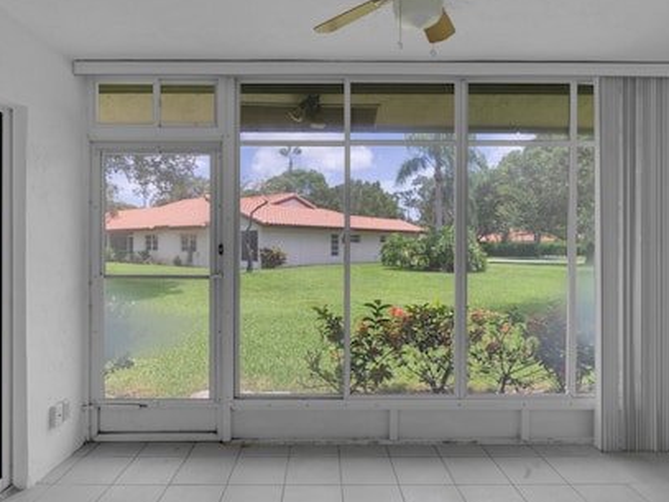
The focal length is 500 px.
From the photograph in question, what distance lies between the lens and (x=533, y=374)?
3.81 meters

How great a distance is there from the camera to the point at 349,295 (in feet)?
12.4

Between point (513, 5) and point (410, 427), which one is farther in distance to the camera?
point (410, 427)

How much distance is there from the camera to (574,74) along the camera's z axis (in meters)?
3.64

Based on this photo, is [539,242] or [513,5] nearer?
[513,5]

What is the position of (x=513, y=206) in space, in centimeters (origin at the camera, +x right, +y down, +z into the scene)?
(136, -34, 383)

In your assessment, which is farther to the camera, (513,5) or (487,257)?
(487,257)

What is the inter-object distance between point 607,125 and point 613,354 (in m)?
1.65

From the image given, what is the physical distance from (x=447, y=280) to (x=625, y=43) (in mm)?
1942

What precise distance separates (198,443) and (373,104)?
2.89 metres

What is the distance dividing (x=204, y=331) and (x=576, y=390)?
9.37 ft

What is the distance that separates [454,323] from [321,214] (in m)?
1.31

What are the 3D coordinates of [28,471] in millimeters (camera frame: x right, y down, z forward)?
(-1872, 1349, 2975)

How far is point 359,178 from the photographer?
381 cm

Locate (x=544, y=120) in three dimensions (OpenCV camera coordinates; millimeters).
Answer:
(1589, -980, 3821)

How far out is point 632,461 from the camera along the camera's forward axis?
3461mm

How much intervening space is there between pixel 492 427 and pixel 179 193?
297cm

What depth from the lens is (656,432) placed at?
3624 millimetres

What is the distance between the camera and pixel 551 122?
3820mm

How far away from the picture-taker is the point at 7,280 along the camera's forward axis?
2954 mm

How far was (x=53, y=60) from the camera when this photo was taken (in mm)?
3310
